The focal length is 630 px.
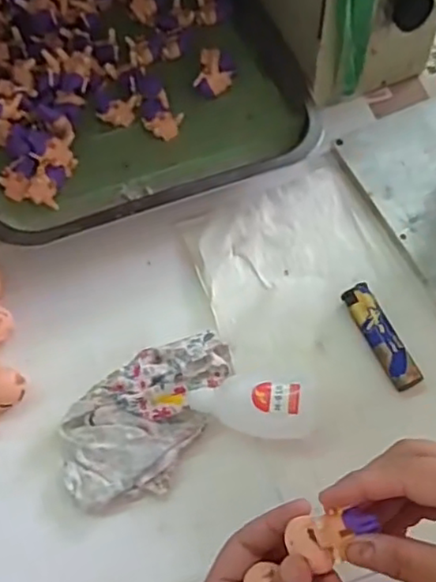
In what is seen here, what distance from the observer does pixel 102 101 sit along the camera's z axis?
52.9 centimetres

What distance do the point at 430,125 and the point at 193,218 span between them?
0.20m

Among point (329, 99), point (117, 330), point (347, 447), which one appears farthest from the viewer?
point (329, 99)

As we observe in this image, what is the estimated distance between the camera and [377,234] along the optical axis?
47.9 centimetres

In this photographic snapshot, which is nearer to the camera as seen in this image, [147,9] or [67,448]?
[67,448]

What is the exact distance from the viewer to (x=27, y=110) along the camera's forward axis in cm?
51.1

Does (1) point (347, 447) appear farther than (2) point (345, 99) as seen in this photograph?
No

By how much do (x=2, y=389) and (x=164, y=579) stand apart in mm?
162

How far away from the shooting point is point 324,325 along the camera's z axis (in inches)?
17.47

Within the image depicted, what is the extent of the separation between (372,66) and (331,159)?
8.3 cm

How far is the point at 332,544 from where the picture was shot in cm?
29.9

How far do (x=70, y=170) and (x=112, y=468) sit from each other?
22.9 cm

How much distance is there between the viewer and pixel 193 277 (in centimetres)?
47.1

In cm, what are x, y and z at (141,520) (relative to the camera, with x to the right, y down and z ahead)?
(-4.9, 14.7, 38.9)

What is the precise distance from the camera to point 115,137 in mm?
518

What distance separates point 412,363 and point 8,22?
0.42 metres

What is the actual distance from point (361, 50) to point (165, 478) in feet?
1.12

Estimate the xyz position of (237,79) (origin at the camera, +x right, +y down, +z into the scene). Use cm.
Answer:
(1.7, -16.6, 54.4)

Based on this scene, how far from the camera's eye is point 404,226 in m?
0.48

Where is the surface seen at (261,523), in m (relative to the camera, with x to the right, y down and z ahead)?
(0.024, 0.130, 0.336)

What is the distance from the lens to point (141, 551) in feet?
1.25

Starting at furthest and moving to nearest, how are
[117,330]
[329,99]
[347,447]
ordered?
1. [329,99]
2. [117,330]
3. [347,447]

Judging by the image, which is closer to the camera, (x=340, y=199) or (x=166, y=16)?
(x=340, y=199)
